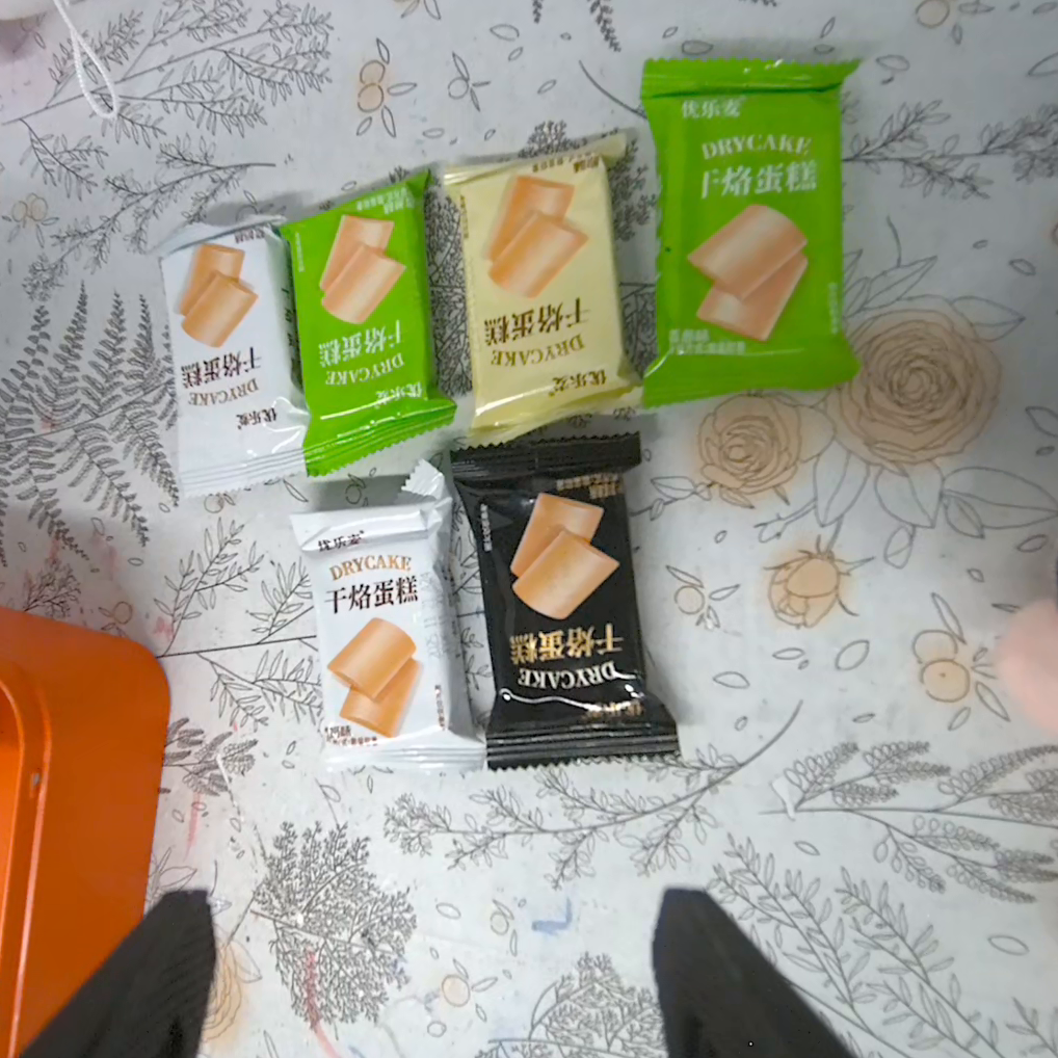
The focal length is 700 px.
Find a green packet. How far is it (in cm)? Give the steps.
Position in the image: (744, 116)
Edges: (748, 60), (750, 390)
Apparent span = sqrt((750 - 748)^2 + (390 - 60)^2) = 330 px
Real span: about 8.1 cm
Depth = focal length * real span / apparent span = 700 * 8.1 / 330 = 17.2 cm
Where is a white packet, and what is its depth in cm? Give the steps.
Position in the image: (376, 553)
Edges: (317, 631), (452, 615)
Apparent span = sqrt((452 - 317)^2 + (631 - 615)^2) = 136 px
Real span: about 4.3 cm
Depth = focal length * real span / apparent span = 700 * 4.3 / 136 = 22.1 cm
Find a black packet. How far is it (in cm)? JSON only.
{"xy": [578, 709], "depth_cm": 19.4}
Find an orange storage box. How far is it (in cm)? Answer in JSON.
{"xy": [17, 904], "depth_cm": 20.5}
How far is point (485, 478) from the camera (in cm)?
20.4
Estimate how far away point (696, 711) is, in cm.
19.7
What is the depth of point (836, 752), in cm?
18.6
